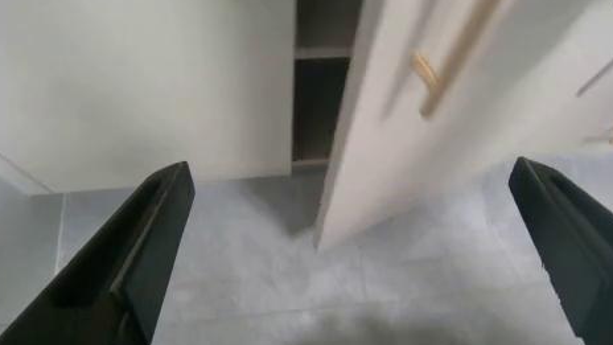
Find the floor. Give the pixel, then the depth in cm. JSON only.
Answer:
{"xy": [243, 279], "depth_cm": 83.1}

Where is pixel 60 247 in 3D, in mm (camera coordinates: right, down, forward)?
(-474, 146, 832)

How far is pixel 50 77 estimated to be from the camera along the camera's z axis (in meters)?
0.48

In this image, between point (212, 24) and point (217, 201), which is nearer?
point (212, 24)

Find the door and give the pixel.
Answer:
(390, 95)

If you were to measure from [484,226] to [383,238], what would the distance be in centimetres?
22.1

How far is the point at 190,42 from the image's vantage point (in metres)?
0.45

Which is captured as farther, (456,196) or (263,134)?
(456,196)

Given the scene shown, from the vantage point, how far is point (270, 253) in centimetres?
85.2

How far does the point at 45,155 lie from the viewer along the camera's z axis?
2.080 feet

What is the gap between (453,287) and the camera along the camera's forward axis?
0.84 m

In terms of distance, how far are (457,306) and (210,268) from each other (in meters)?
0.49

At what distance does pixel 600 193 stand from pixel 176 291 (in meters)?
0.94

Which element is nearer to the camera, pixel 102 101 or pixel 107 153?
pixel 102 101

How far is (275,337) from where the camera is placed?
2.592 feet

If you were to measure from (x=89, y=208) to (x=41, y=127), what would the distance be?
34.2 centimetres

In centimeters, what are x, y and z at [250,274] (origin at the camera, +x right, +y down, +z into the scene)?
(-10.9, 19.9, 83.5)

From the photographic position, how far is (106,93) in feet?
1.68

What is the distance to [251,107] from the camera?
572 millimetres
